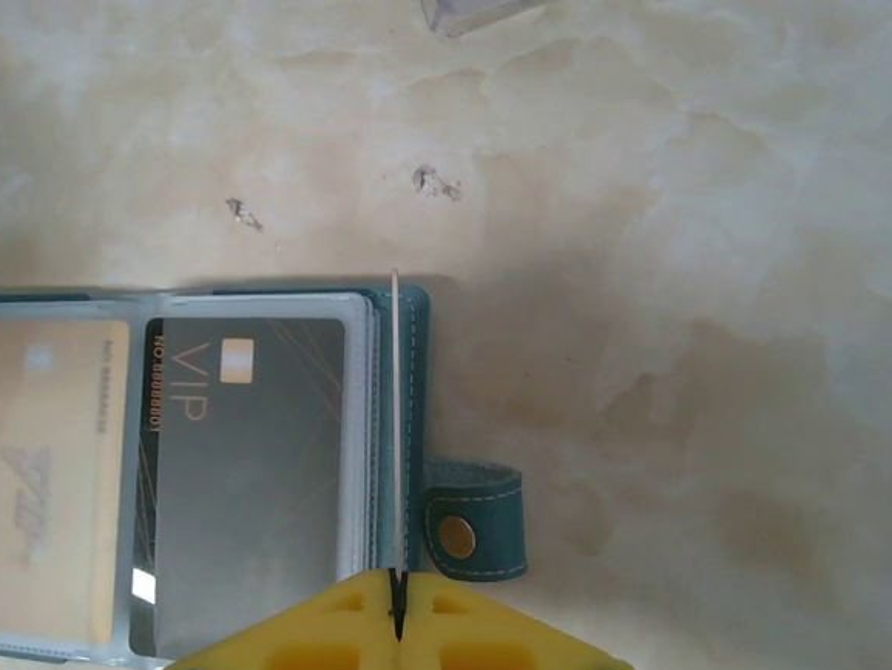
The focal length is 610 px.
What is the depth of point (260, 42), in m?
0.171
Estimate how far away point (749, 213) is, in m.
0.141
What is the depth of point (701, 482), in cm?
14.0
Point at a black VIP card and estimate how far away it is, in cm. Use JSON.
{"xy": [238, 497], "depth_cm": 14.9}
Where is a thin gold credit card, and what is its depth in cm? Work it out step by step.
Location: (36, 386)
Edges: (22, 635), (41, 321)
Apparent size = sqrt((41 - 22)^2 + (635 - 321)^2) = 315 px
Physical size ≈ 8.6 cm
Distance from the camera = focal length * physical size / apparent size = 610 * 8.6 / 315 = 16.7 cm
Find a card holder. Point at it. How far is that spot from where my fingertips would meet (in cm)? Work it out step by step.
Where the fingertips would meet: pixel (402, 606), depth ≈ 9.3 cm
Card holder: pixel (19, 570), depth ≈ 16.4 cm
Ahead = object depth - fingertip depth = 16.4 - 9.3 = 7.1 cm
Right of the fingertips ≈ -10.4 cm
Down from the fingertips ≈ 1.7 cm
Straight-line distance = sqrt(ahead^2 + right^2 + down^2) = sqrt(7.1^2 + (-10.4)^2 + 1.7^2) = 12.7 cm
